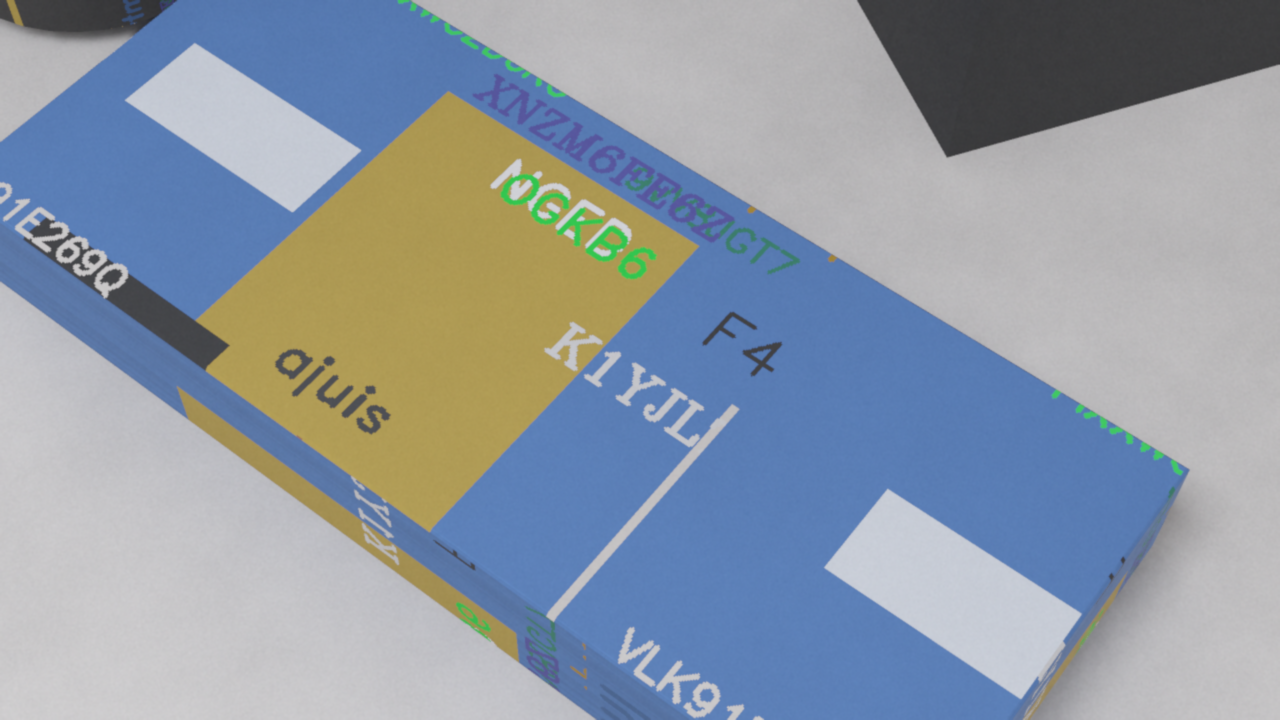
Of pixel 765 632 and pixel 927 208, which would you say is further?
pixel 927 208

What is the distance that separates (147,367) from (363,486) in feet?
0.227

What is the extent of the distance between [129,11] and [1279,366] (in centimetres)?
29.3

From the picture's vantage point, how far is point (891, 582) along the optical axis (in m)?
0.371

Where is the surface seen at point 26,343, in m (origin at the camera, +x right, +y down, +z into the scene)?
(-0.141, -0.004, 0.441)

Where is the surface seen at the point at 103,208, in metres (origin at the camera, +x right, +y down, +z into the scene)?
(-0.117, -0.033, 0.419)

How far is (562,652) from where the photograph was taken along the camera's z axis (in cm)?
37.6

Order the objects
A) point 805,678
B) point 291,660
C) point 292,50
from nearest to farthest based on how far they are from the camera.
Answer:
point 805,678 → point 291,660 → point 292,50

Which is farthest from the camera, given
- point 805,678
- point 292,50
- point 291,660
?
point 292,50

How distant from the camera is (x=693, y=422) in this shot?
0.391m

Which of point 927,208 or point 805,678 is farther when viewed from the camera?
point 927,208

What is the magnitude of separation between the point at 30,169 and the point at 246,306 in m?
0.064

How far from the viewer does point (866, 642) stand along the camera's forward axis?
364 millimetres

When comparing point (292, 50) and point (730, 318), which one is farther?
point (292, 50)

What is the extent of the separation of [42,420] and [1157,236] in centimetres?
26.4

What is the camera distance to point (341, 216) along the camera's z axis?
41.9cm

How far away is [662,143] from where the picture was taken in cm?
47.6

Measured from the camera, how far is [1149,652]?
401 millimetres

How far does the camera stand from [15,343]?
44.1 centimetres

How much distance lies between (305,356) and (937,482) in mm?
132

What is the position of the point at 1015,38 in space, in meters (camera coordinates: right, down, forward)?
(0.087, -0.074, 0.444)

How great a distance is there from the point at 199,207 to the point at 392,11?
0.070 m

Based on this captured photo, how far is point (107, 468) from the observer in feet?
1.387
